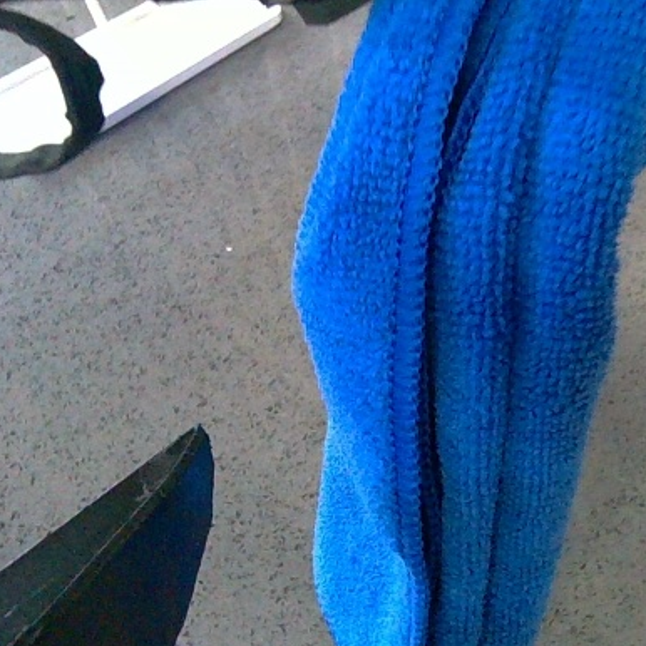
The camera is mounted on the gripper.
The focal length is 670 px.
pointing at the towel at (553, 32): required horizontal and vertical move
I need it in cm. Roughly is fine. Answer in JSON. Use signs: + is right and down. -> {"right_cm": 1, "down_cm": -6}
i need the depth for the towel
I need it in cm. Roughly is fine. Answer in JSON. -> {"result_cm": 8}
